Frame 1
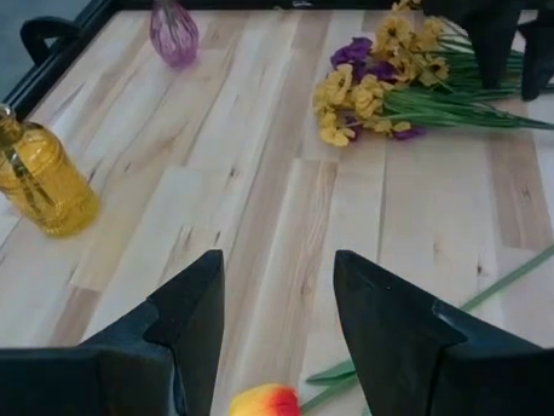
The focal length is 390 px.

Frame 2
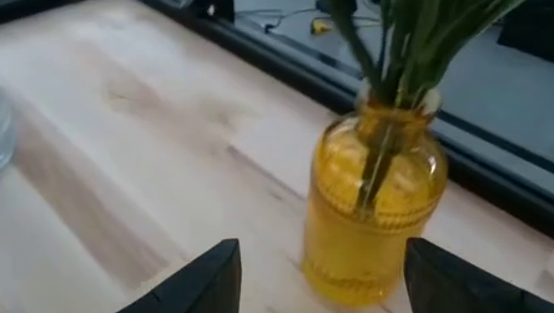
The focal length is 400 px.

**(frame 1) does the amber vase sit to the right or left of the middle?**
left

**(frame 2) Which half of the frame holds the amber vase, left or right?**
right

